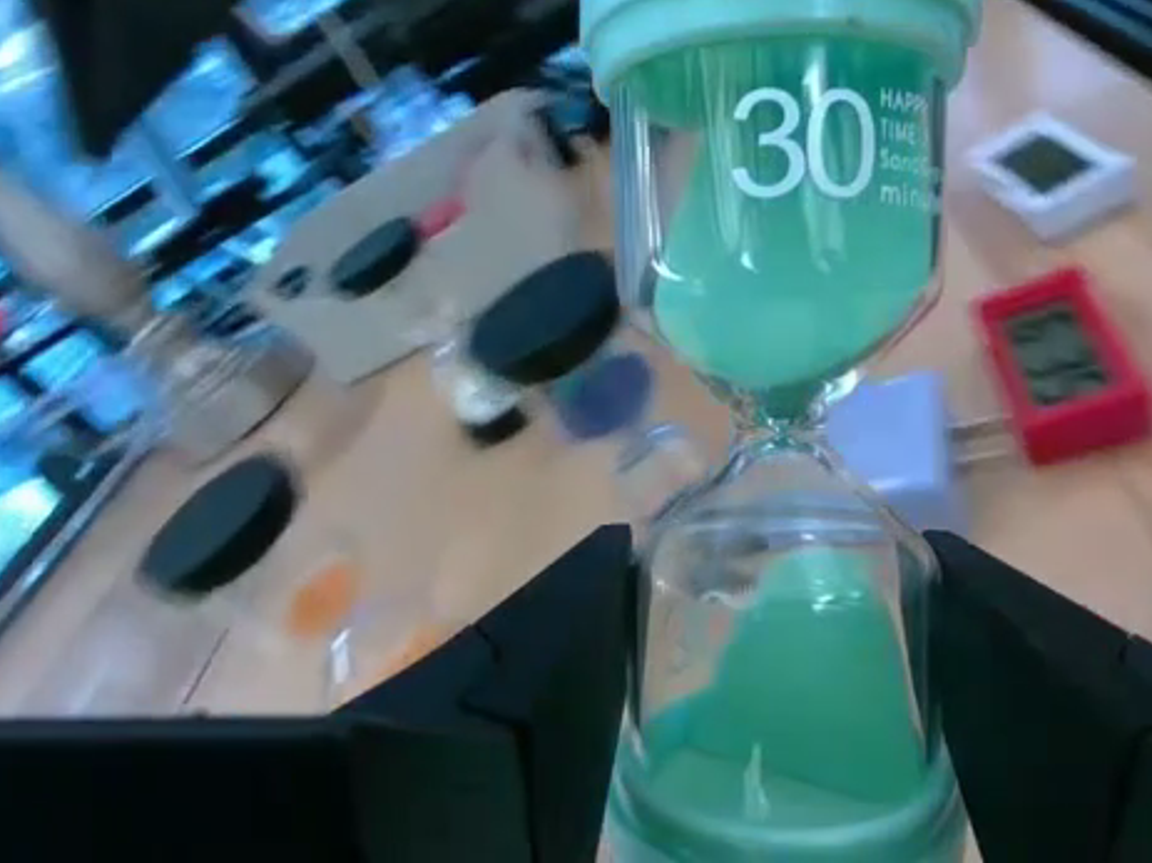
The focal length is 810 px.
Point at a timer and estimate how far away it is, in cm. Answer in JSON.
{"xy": [1073, 386], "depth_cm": 22.4}
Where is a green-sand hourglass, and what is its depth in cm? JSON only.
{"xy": [775, 68], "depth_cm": 8.4}
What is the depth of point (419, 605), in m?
0.319
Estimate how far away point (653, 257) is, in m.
0.094
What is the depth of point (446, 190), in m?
0.564
